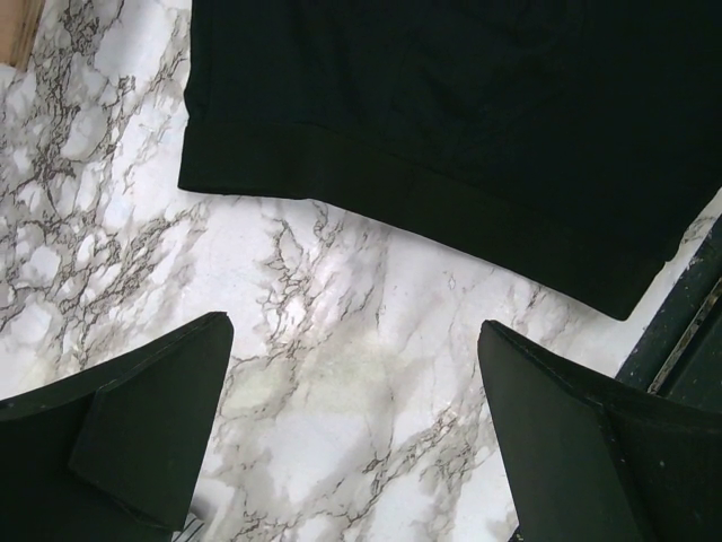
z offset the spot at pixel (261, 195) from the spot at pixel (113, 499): 186 mm
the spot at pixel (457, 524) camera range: 288 mm
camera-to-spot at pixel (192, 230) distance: 283 mm
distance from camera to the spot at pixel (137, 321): 294 mm
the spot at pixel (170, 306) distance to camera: 290 mm
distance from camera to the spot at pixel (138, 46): 273 mm
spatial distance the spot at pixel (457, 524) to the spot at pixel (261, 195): 246 mm
